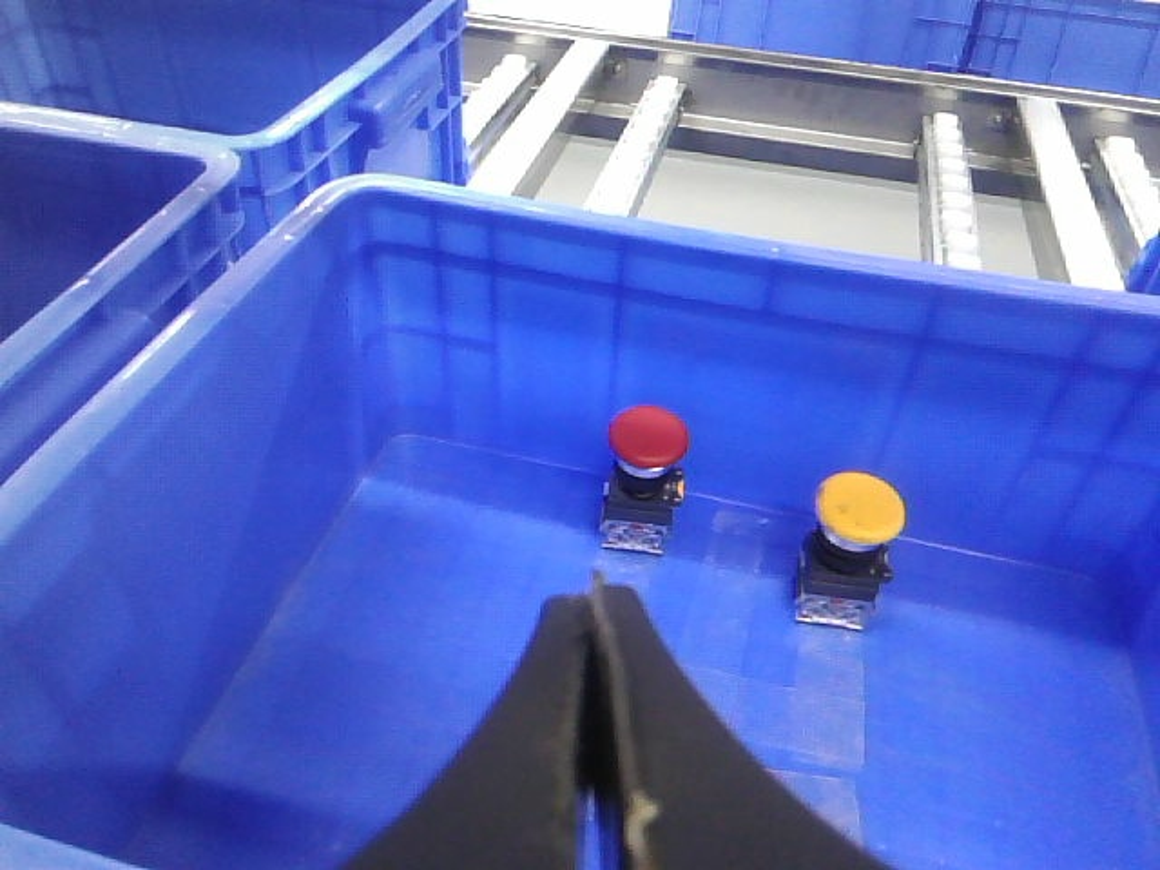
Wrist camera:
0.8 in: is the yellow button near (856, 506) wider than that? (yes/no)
yes
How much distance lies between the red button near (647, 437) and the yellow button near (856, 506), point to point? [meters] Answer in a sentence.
distance from the red button near (647, 437) to the yellow button near (856, 506) is roughly 0.099 m
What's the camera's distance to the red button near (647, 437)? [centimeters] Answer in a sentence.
The distance between the lens and the red button near (647, 437) is 42.5 cm.
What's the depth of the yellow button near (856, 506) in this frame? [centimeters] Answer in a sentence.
The yellow button near (856, 506) appears at a camera distance of 39.7 cm.
